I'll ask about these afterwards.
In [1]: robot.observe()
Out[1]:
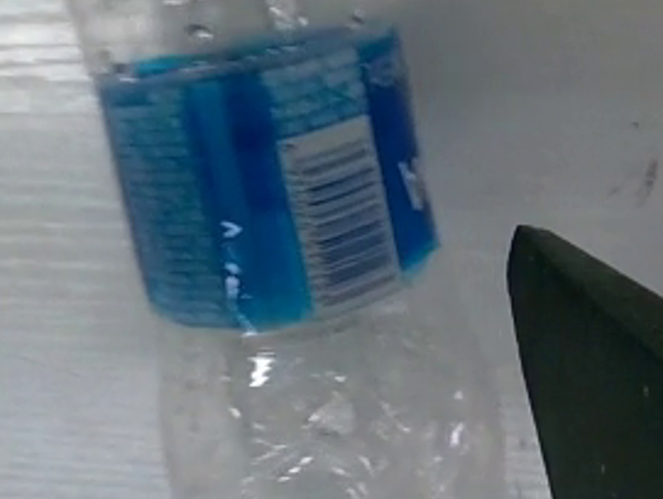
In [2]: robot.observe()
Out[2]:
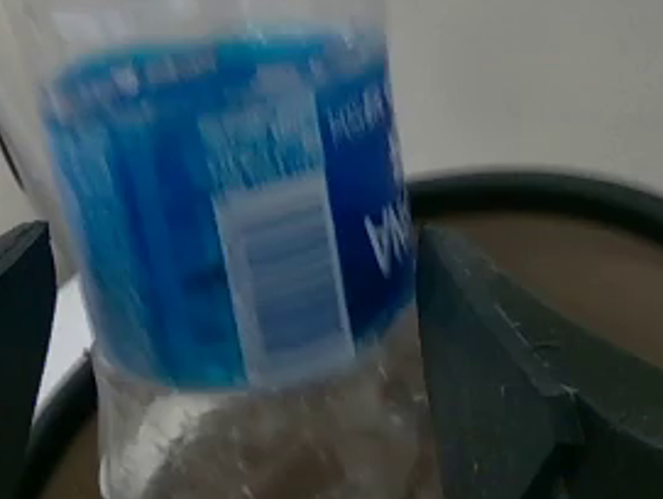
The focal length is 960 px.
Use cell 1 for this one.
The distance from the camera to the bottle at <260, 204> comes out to 6.1 in.
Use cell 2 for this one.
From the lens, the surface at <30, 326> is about 5.4 in away.
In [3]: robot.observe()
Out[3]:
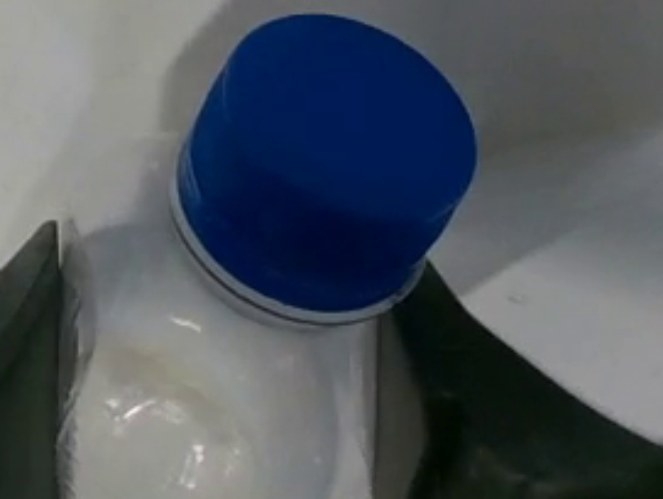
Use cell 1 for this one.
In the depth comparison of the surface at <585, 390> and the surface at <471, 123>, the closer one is the surface at <585, 390>.
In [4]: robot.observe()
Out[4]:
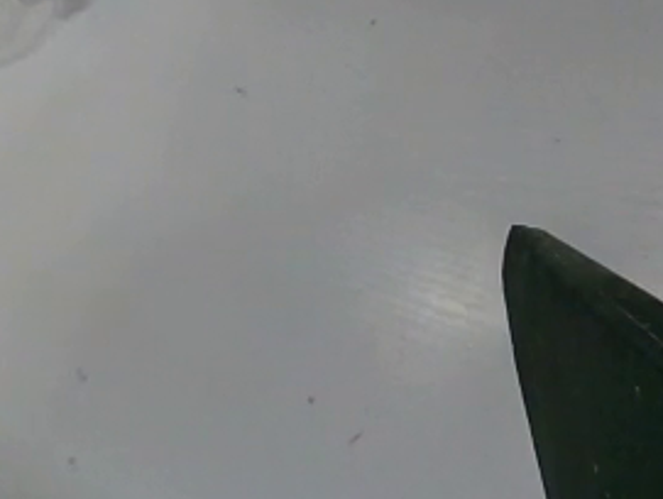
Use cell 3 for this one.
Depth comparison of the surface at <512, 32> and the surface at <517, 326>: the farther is the surface at <512, 32>.
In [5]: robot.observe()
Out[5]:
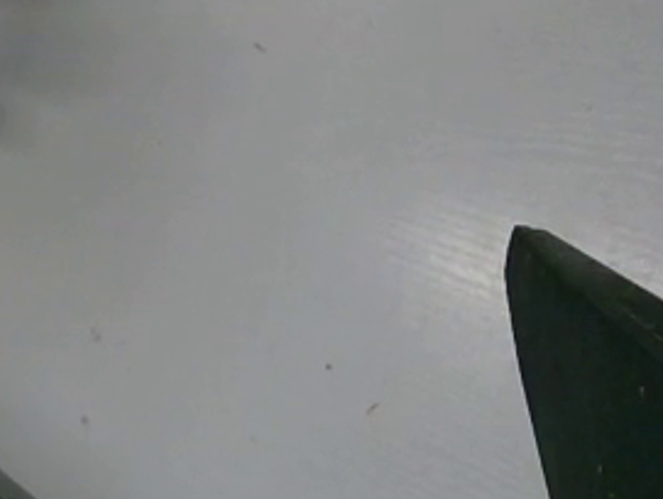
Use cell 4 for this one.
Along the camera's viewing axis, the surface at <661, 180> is 13.2 in out.
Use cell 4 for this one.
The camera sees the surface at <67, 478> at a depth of 18.3 in.
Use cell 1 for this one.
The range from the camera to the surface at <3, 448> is 9.2 in.
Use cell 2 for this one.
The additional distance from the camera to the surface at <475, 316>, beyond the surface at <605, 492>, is 1.6 in.
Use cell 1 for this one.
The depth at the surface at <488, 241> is 8.5 in.
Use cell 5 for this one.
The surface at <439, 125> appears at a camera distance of 15.0 in.
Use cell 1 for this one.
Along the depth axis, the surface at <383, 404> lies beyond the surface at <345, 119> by 2.9 in.
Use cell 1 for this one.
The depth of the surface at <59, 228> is 8.5 in.
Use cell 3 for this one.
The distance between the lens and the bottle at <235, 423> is 4.8 in.
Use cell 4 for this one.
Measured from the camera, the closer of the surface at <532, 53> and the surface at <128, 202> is the surface at <532, 53>.
